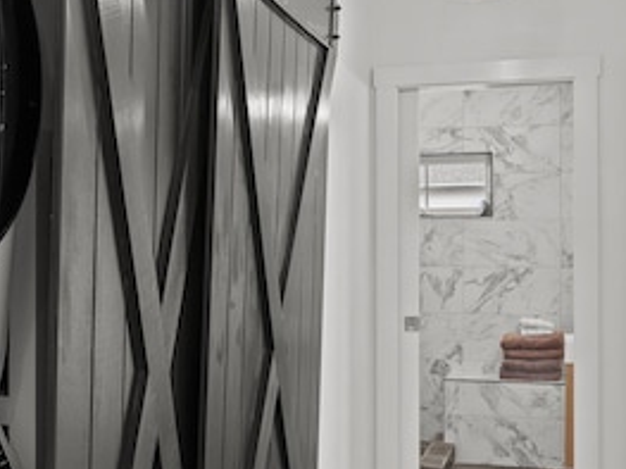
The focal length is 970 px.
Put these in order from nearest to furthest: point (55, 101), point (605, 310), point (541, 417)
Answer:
point (55, 101)
point (605, 310)
point (541, 417)

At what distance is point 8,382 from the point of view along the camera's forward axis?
4.87 ft

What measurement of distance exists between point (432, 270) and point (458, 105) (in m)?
1.11

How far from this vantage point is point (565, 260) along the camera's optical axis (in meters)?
6.41

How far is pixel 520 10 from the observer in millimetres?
4443

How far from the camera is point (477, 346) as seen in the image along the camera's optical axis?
648 cm

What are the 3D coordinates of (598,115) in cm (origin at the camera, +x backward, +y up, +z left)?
(-433, 51, -122)

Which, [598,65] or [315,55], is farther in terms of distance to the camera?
[598,65]

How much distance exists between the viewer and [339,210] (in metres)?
3.88

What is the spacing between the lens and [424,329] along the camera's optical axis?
661 centimetres

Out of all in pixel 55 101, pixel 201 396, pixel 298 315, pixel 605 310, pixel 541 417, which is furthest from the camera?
pixel 541 417

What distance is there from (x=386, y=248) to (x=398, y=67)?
2.74 ft

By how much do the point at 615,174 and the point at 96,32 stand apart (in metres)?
3.21

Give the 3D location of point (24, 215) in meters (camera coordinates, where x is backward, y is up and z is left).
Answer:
(-1.50, 0.03, 0.45)

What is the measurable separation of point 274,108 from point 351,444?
78.6 inches

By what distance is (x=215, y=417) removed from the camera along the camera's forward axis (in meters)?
2.11

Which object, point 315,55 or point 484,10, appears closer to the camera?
point 315,55

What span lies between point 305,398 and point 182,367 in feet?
3.22

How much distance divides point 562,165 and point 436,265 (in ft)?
3.38

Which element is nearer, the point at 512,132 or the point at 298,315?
the point at 298,315

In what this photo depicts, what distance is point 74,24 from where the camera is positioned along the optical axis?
4.95 ft

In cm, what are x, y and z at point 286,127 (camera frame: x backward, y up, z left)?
(-269, 29, 8)

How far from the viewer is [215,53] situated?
210 cm
